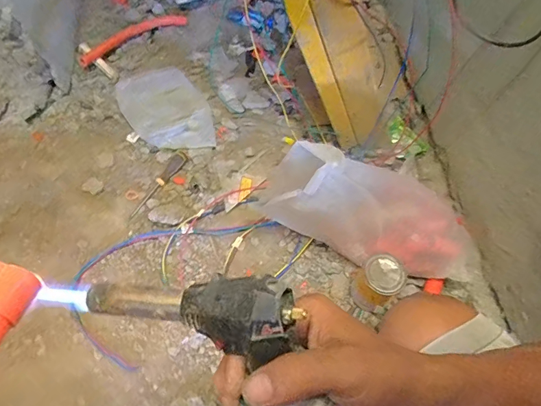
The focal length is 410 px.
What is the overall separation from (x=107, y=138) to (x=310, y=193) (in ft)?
2.05

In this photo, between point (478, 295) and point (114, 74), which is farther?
point (114, 74)

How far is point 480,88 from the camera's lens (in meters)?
0.78

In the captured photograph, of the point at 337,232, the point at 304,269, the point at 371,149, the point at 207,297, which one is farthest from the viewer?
the point at 371,149

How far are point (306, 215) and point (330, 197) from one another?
7.0 centimetres

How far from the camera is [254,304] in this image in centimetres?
23.2

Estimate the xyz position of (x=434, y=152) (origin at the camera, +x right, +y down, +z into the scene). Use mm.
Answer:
(391, -120, 977)

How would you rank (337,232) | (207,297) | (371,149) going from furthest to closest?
1. (371,149)
2. (337,232)
3. (207,297)

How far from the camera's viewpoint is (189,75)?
4.026ft

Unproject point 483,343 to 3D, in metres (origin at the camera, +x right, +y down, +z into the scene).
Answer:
(0.202, 0.134, 0.389)

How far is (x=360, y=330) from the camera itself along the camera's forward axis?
273mm

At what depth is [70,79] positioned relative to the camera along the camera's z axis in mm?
1114

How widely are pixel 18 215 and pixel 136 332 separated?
0.39 m

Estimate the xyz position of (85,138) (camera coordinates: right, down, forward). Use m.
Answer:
(-0.472, -0.163, 1.044)

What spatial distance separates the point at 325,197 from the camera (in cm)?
71.7

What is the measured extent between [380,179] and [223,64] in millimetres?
692

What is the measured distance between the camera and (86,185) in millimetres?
962

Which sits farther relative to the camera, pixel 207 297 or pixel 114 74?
pixel 114 74

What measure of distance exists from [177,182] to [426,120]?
25.60 inches

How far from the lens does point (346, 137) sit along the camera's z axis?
1.01 meters

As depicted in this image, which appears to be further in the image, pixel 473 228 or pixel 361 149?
pixel 361 149

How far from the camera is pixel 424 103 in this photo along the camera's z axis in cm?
104.0

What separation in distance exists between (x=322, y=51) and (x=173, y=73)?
489 millimetres
